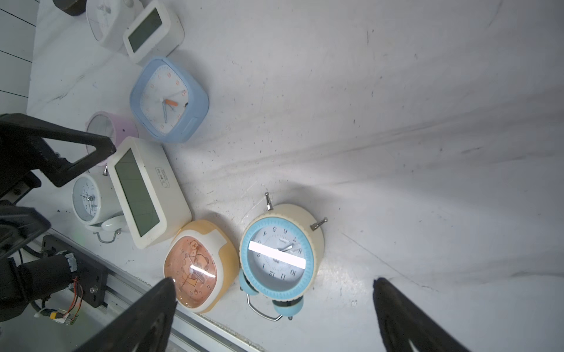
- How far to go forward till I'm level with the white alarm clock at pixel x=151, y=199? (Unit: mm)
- 155 millimetres.
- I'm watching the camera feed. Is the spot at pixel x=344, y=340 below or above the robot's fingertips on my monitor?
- The spot at pixel x=344, y=340 appears below the robot's fingertips in the image.
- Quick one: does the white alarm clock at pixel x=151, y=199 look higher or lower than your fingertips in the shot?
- In the shot, the white alarm clock at pixel x=151, y=199 appears higher than the fingertips.
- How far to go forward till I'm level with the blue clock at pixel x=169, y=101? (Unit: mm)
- 219 millimetres.
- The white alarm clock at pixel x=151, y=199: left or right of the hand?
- The white alarm clock at pixel x=151, y=199? left.
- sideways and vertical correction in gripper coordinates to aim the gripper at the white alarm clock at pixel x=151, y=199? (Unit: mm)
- It's 164 millimetres to the left and 55 millimetres down.
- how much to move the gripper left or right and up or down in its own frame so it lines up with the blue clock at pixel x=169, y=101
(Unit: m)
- The in-plane displacement from the gripper axis to the blue clock at pixel x=169, y=101 amounts to 0.15 metres to the left and 0.05 metres up.
